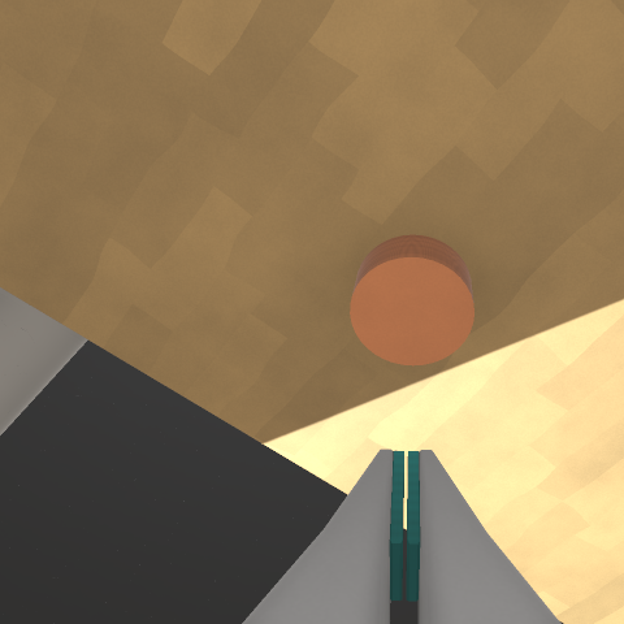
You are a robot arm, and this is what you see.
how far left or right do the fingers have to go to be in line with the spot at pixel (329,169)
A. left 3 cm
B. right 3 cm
A.
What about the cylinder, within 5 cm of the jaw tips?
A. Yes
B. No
B.
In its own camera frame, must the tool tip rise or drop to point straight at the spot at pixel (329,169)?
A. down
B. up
B.
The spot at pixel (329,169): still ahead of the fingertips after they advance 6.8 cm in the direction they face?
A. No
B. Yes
B.
